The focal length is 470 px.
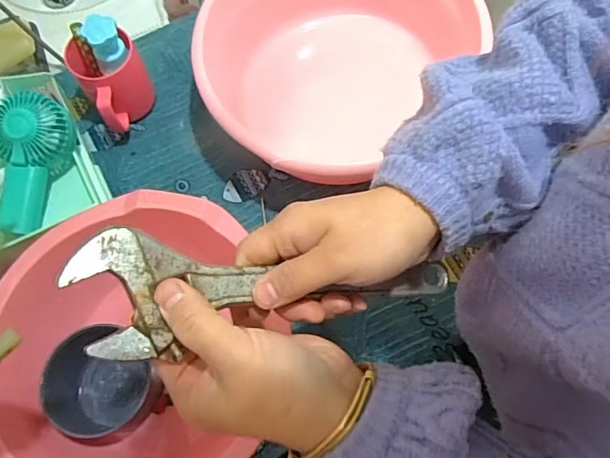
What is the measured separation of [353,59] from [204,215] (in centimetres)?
33.9

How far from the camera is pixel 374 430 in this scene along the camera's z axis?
22.3 centimetres

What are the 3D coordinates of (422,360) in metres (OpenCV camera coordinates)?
(0.131, 0.146, 0.525)

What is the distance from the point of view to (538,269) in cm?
24.7

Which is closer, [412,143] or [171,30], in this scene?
[412,143]

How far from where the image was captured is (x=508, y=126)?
0.258 metres

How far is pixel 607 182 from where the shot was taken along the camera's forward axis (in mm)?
211

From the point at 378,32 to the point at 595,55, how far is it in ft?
1.497

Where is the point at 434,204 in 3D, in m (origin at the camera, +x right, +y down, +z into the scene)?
(0.068, -0.013, 0.252)

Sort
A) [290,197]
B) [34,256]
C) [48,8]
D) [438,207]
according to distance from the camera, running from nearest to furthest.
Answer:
[438,207] → [34,256] → [290,197] → [48,8]

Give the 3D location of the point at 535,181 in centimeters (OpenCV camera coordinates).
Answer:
(12.8, -2.6, 26.4)

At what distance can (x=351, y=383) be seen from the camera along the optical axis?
24.4 cm

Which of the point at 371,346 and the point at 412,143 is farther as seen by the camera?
the point at 371,346

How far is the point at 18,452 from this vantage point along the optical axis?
40.5cm

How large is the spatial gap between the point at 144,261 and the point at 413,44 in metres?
0.561

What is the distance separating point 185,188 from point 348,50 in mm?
297

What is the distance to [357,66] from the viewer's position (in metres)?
0.666

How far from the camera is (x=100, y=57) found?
556 mm

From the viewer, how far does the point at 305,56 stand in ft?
2.162

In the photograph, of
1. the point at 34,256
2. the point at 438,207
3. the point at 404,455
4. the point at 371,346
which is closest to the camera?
the point at 404,455

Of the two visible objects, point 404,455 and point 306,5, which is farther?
point 306,5

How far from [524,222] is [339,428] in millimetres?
155

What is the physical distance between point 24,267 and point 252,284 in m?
0.302
